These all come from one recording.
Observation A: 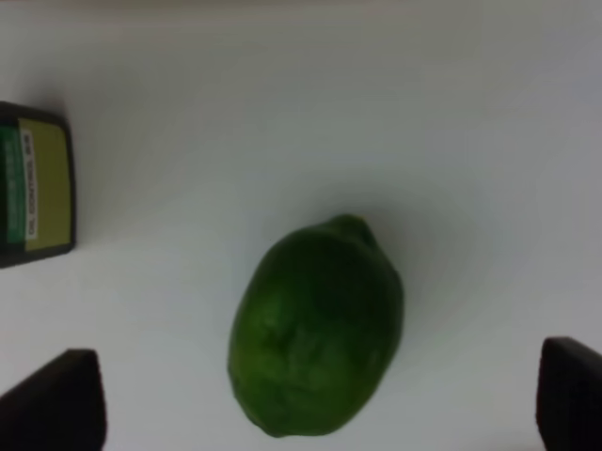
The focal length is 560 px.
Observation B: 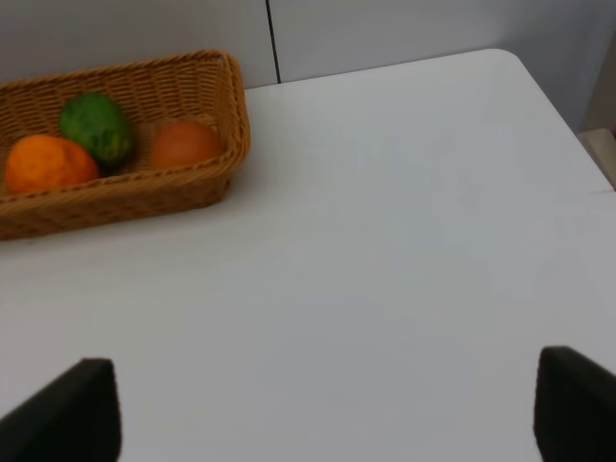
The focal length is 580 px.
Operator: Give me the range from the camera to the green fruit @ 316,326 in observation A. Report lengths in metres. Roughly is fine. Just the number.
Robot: 0.20
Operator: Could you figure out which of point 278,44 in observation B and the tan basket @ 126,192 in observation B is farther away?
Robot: point 278,44 in observation B
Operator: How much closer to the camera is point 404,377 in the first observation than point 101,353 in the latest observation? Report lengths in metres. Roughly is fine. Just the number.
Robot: 0.19
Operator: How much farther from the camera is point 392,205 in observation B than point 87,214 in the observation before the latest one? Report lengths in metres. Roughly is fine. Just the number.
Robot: 0.26
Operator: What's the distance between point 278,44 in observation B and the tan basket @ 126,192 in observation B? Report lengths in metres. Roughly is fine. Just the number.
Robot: 0.27
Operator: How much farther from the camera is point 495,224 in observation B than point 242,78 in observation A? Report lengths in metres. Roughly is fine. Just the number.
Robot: 0.24
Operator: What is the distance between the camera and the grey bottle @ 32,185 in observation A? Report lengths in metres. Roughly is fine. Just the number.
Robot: 0.23
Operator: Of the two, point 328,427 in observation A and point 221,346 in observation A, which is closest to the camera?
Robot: point 328,427 in observation A
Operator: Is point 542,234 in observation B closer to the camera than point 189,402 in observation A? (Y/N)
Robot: N
